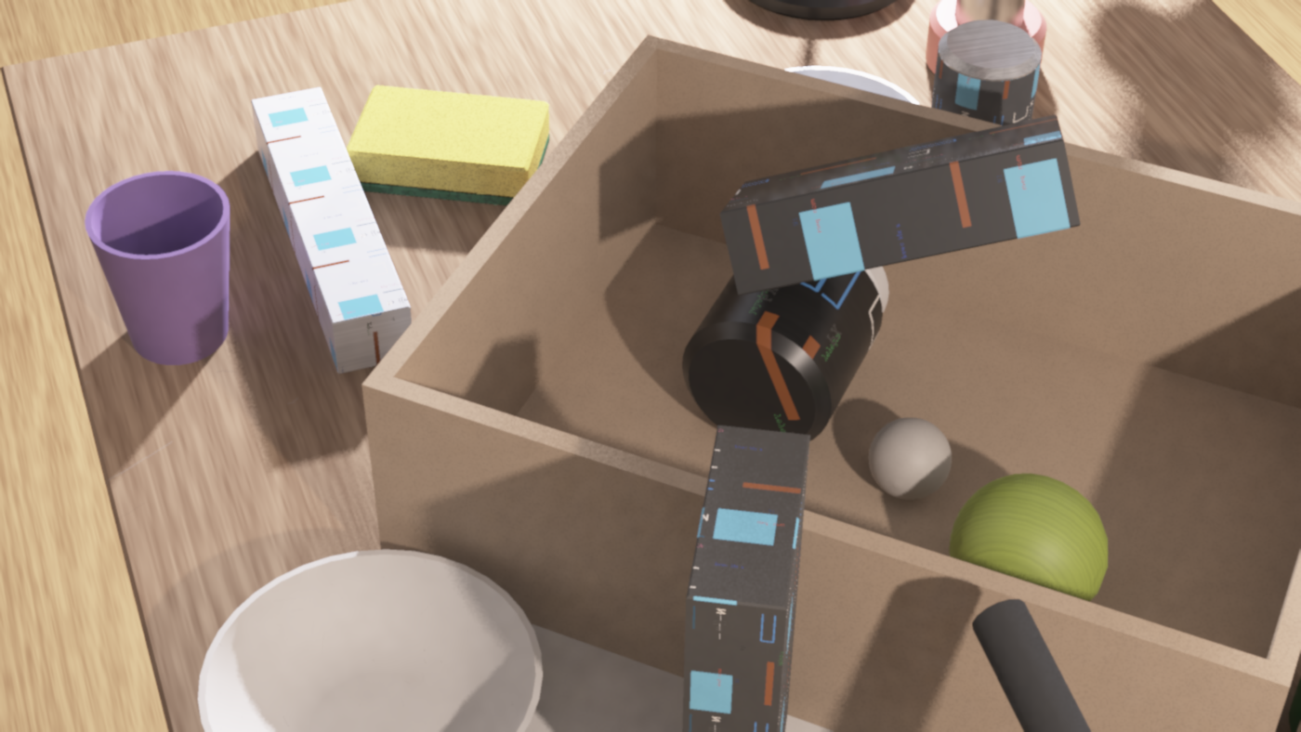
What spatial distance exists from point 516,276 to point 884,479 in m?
0.20

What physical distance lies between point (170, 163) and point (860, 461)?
45.5 centimetres

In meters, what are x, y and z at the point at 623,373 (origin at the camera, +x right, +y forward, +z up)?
(-0.014, 1.090, -0.004)

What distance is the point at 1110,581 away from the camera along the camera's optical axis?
0.99 meters

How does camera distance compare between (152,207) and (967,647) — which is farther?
(152,207)

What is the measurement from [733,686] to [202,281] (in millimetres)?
413

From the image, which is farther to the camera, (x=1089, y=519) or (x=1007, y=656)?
(x=1089, y=519)

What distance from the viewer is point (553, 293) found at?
1.07 metres

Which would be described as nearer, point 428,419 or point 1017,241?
point 428,419

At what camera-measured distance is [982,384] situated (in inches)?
42.79

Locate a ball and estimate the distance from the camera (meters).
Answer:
(910, 458), 0.998 meters

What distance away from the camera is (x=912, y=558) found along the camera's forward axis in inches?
32.99

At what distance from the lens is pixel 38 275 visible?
2.13 metres

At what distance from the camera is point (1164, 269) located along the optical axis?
105.7 centimetres

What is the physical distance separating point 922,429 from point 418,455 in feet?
0.80

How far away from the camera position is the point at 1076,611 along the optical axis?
0.82 m

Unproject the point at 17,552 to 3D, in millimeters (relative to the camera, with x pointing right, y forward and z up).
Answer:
(-556, 1851, -164)

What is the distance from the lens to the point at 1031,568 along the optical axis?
919 mm
